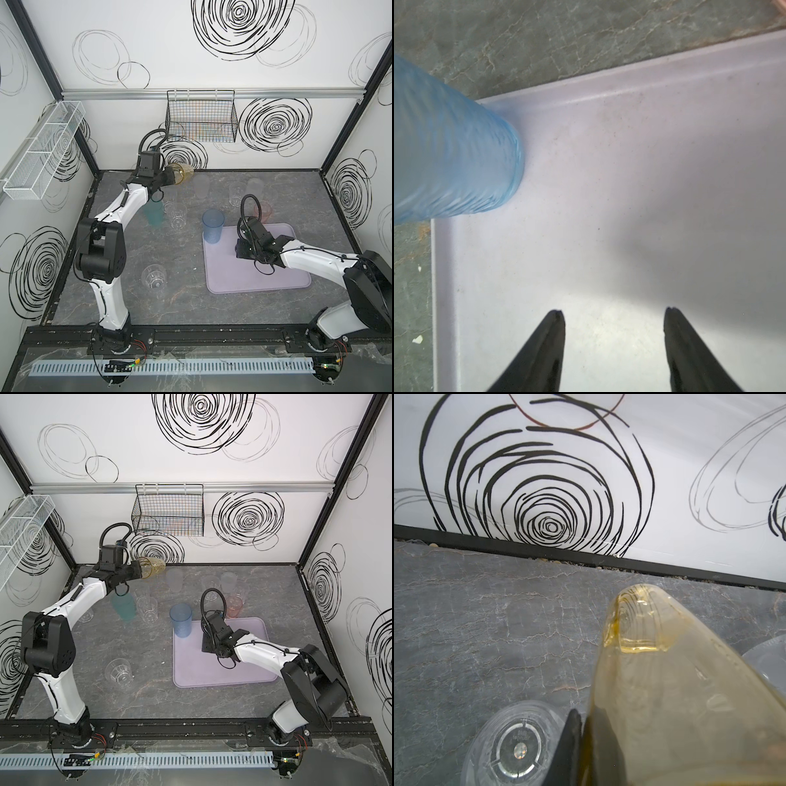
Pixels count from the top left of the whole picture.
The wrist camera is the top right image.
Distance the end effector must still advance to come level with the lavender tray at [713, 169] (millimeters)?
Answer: Roughly 53mm
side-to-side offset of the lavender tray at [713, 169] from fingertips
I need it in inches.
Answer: Right 2.3in
